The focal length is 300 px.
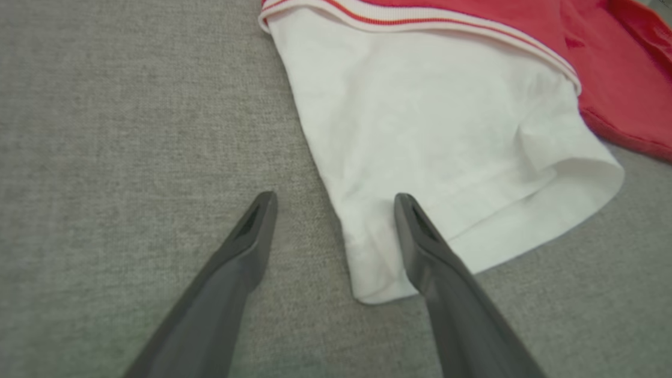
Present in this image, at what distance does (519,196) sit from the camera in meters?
0.121

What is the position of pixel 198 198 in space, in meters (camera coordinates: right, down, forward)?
(-0.043, 0.003, 0.091)

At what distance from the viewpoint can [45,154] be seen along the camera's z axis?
0.083 metres

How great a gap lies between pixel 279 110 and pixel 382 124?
4.1 cm

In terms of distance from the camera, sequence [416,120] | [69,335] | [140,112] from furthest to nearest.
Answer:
[416,120], [140,112], [69,335]

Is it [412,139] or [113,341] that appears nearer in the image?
[113,341]

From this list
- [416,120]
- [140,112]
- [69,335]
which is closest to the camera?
[69,335]

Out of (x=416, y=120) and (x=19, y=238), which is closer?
(x=19, y=238)

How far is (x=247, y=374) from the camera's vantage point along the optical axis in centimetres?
7.6

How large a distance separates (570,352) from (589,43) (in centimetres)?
21.7

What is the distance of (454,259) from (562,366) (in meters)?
0.073

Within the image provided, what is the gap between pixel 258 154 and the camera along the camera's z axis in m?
0.104

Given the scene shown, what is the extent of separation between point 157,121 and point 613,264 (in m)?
0.198

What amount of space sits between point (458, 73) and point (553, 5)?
0.081 meters

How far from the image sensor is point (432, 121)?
121 mm

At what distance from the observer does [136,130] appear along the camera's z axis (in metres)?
0.095

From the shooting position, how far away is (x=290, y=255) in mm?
92

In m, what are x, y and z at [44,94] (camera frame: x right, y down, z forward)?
(-0.098, -0.032, 0.091)

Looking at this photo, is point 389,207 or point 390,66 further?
point 390,66

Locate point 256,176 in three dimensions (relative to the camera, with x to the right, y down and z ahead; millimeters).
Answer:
(-27, -4, 99)

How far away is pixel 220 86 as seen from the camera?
11.2cm

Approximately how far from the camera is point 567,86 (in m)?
0.132

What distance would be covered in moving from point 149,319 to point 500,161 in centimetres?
13.7
